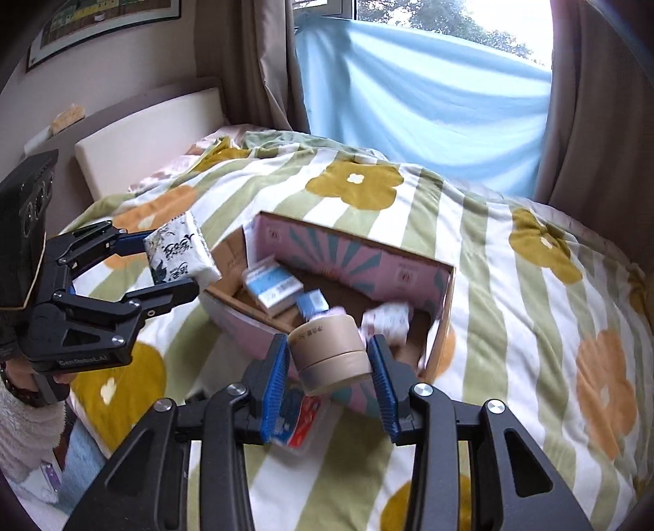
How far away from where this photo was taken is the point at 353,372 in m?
0.096

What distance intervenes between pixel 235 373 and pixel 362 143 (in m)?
1.071

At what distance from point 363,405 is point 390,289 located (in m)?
0.166

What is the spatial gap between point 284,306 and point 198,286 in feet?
0.700

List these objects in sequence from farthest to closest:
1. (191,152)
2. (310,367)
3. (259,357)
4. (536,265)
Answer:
1. (191,152)
2. (536,265)
3. (259,357)
4. (310,367)

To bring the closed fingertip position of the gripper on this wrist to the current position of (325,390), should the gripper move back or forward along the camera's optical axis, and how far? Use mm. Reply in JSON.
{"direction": "back", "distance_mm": 30}

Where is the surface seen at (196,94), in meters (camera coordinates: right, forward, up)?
(-0.533, 0.711, 0.754)

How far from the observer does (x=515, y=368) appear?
274 millimetres

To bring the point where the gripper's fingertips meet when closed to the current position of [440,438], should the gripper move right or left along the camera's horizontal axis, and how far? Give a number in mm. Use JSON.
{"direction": "right", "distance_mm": 29}

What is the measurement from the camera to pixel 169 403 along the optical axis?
0.206 feet

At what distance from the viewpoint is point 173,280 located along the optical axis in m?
0.149

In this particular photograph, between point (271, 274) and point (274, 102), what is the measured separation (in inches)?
33.37

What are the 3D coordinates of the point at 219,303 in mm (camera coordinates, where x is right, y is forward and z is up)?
(-123, 268, -28)

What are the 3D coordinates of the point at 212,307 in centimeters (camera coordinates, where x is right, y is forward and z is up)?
(-15.1, 30.6, -3.7)

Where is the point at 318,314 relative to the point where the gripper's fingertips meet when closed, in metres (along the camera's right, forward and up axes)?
(-0.013, 0.202, -0.010)

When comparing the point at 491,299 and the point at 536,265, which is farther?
the point at 536,265

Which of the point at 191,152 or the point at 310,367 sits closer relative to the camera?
the point at 310,367

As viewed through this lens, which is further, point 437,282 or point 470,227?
point 470,227

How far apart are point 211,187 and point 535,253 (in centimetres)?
81.0

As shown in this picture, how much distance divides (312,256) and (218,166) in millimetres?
452

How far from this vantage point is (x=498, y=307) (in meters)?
0.360

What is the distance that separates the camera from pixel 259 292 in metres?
0.364

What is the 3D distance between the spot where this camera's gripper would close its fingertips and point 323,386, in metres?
0.035

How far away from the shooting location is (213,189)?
1.798ft

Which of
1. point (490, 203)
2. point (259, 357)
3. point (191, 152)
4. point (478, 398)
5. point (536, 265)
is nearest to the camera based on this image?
point (478, 398)

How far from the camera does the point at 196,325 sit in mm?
357

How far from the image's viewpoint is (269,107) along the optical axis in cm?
88.4
